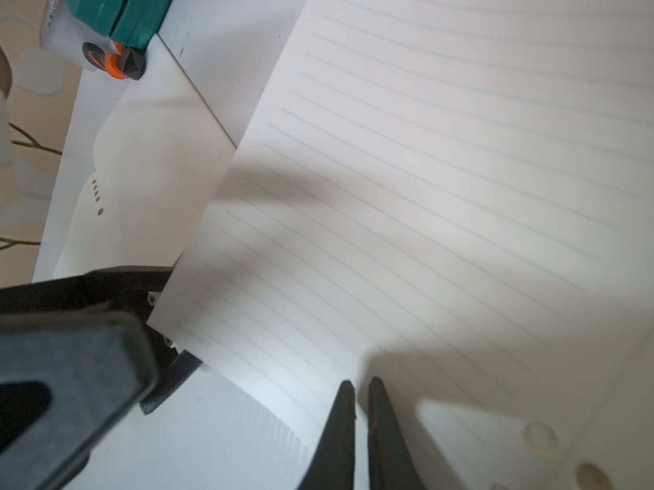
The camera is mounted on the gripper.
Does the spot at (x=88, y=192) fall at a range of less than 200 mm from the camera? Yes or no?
No
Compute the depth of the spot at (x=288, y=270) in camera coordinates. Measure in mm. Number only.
120
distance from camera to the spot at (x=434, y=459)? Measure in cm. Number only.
8.1
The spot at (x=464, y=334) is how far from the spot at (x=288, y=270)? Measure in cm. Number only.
7.2
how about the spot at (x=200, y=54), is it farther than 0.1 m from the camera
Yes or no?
Yes
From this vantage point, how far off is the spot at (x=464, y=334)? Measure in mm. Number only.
79
